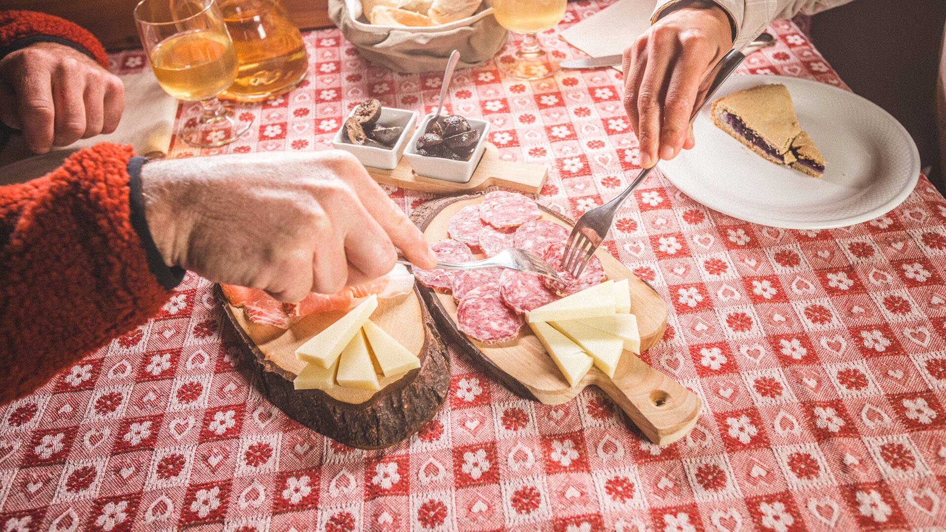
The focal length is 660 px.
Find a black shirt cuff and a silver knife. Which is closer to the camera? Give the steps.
Black shirt cuff: pixel (145, 233), depth ≈ 36.8 cm
Silver knife: pixel (619, 58), depth ≈ 73.8 cm
Comparison: 36.8 < 73.8
Answer: black shirt cuff
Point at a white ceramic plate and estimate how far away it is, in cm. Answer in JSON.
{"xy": [792, 192], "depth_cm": 57.8}
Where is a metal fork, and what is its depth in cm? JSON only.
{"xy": [607, 211], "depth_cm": 53.1}
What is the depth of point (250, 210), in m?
0.384
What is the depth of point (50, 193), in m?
0.358
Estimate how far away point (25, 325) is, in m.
0.361
